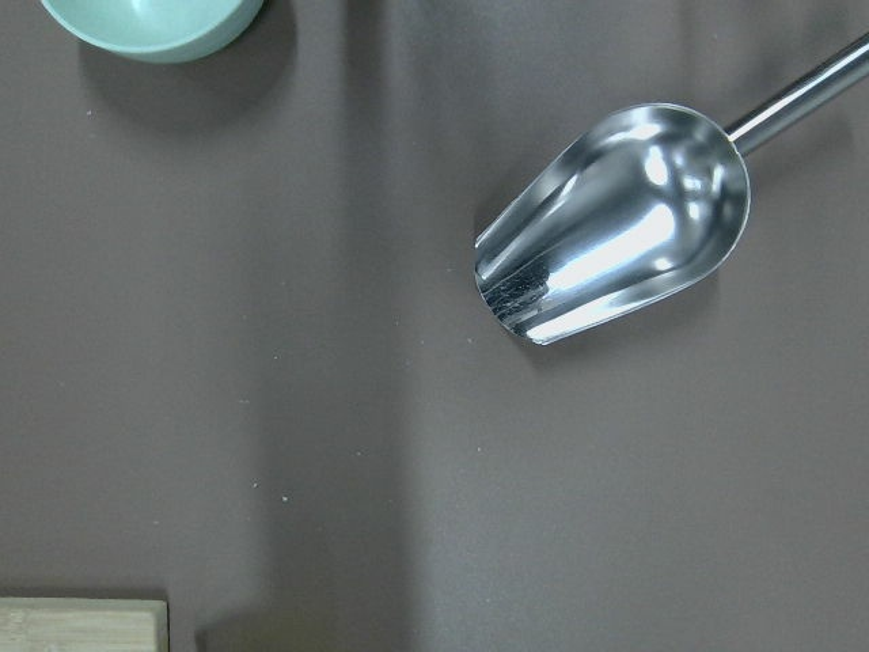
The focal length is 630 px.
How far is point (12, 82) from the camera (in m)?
0.387
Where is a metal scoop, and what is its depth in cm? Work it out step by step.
Pixel: (638, 211)
Opposite edges: (649, 104), (718, 265)
Span in the image = √((718 - 649)² + (265 - 104)²) = 175 px
True span ≈ 9.3 cm
Distance from the camera = focal length · true span / span in the image = 630 · 9.3 / 175 = 33.5 cm
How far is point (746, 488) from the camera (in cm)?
35.6
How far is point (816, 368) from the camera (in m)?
0.356
